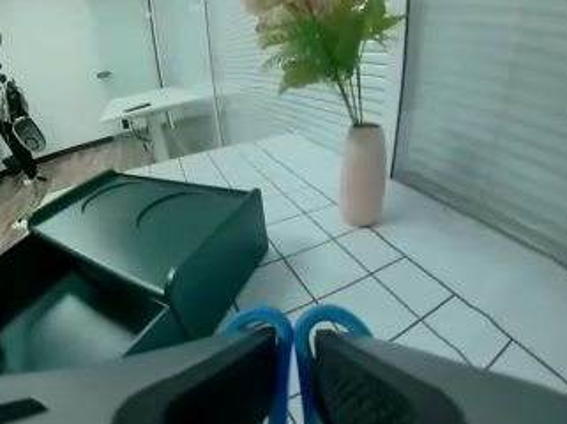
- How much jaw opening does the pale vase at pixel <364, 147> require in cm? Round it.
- 5 cm
